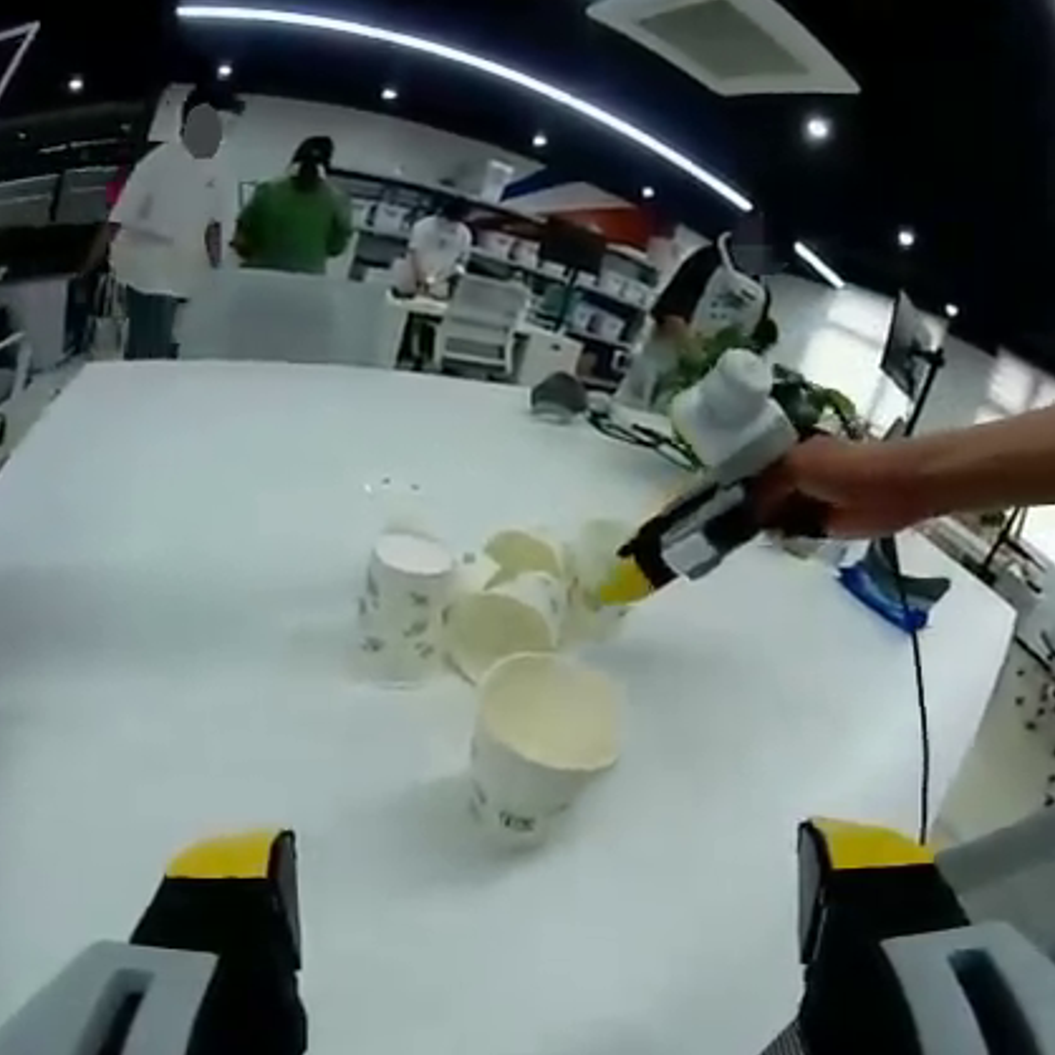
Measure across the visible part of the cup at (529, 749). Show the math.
True span ≈ 6.5 cm
Opposite edges: (472, 742), (615, 760)
Span in the image = √((615 - 472)² + (760 - 742)²) = 144 px
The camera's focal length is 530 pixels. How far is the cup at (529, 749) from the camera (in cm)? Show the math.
Depth = focal length × true span / span in the image = 530 × 6.5 / 144 = 23.9 cm
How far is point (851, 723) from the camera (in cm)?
46.7
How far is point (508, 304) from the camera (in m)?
2.671
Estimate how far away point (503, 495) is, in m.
0.666
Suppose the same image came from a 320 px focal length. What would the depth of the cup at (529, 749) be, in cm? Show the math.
Depth = focal length × true span / span in the image = 320 × 6.5 / 144 = 14.4 cm
